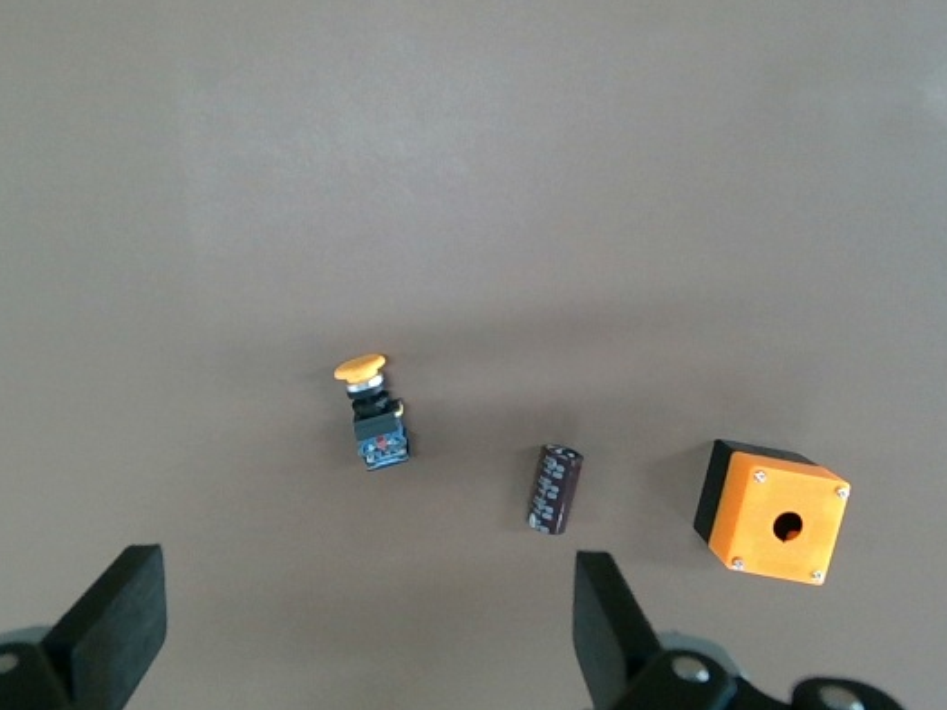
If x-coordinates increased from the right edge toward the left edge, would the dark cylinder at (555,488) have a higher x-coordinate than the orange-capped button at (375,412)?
no

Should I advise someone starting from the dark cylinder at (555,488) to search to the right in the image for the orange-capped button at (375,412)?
no

